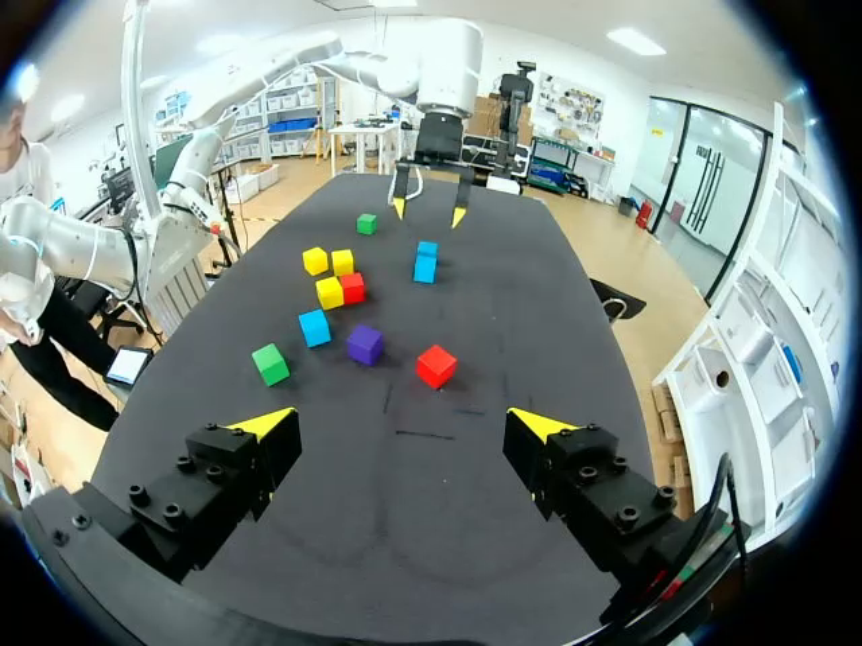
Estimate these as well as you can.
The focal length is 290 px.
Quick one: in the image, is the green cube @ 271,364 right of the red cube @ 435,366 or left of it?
left

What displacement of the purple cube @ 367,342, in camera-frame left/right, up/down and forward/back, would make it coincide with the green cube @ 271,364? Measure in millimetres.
left 99, down 22, back 34

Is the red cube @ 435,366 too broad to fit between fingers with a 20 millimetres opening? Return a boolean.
true

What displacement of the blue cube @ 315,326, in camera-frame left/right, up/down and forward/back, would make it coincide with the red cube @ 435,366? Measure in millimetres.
right 136, down 40, back 28

